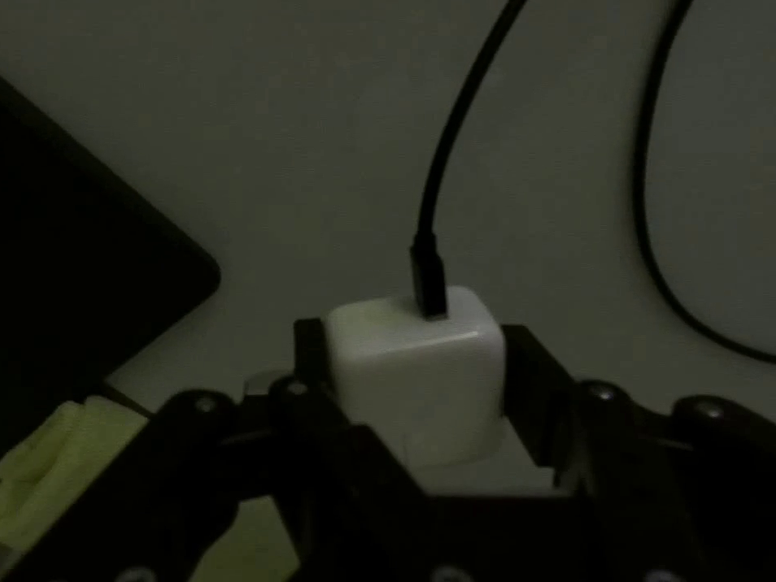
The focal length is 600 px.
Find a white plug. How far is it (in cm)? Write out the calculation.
Pixel: (417, 367)
Edges: (408, 297), (435, 466)
Span in pixels = sqrt((435 - 408)**2 + (466 - 297)**2) = 171 px
Physical span ~ 4.7 cm
Distance from the camera = focal length * physical span / span in pixels = 600 * 4.7 / 171 = 16.5 cm
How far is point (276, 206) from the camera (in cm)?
24.8
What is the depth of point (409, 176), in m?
0.230
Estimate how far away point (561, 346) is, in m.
0.272
